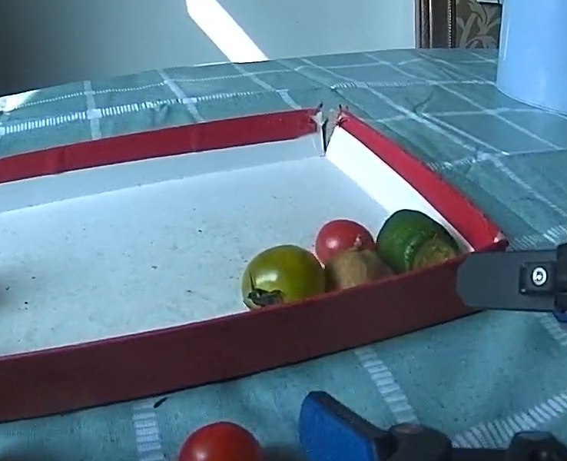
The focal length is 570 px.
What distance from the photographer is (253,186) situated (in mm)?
352

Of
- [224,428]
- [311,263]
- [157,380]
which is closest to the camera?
[224,428]

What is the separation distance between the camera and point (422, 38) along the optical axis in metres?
1.053

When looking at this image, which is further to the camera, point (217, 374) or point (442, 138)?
point (442, 138)

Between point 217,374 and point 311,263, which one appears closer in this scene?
point 217,374

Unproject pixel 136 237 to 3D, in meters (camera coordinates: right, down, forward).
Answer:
(-0.078, 0.003, 0.297)

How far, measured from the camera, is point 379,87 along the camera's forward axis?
0.568 metres

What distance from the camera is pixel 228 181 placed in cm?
35.7

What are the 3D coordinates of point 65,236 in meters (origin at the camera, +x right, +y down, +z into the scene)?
(-0.117, 0.003, 0.294)

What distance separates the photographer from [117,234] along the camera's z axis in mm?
298

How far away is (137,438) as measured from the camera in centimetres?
18.0

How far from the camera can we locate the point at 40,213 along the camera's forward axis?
0.317m

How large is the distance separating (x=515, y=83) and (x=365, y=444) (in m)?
0.557

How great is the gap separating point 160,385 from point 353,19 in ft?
3.493

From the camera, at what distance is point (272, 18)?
111.6cm

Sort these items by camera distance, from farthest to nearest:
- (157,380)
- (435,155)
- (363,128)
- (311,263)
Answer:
1. (435,155)
2. (363,128)
3. (311,263)
4. (157,380)

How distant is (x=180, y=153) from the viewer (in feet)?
1.167

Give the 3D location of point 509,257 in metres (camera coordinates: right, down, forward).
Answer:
(0.070, 0.007, 0.165)

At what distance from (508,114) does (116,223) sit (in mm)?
389

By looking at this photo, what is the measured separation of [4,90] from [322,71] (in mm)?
820

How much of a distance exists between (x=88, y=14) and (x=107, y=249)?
965 mm

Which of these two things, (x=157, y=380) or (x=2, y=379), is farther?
(x=157, y=380)

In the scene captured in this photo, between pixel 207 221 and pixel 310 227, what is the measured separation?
5.7 centimetres
